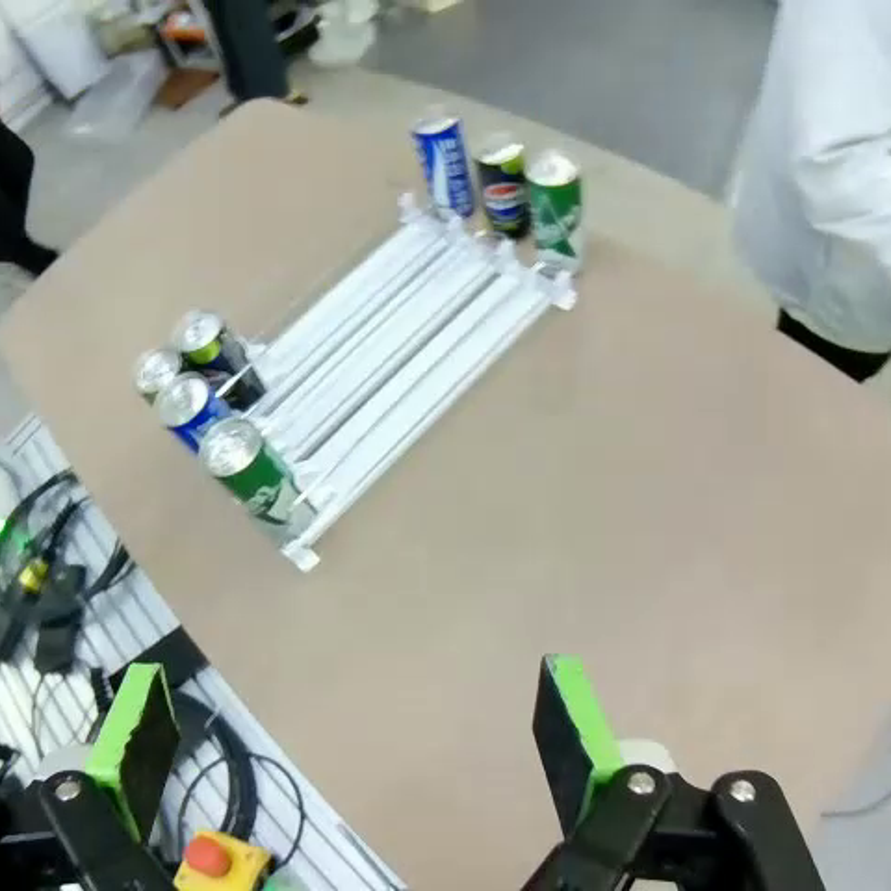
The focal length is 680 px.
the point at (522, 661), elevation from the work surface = 0.0 cm
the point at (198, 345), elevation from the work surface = 12.6 cm
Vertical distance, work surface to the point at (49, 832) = 46.0 cm
